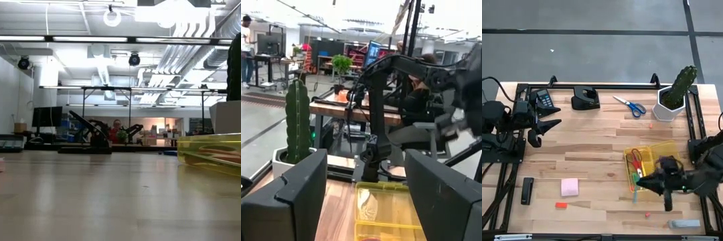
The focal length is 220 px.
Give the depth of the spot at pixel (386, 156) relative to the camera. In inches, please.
approximately 30.0 in

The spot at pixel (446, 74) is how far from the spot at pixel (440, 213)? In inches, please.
approximately 22.3 in

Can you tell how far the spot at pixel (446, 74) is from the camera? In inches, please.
approximately 23.0 in

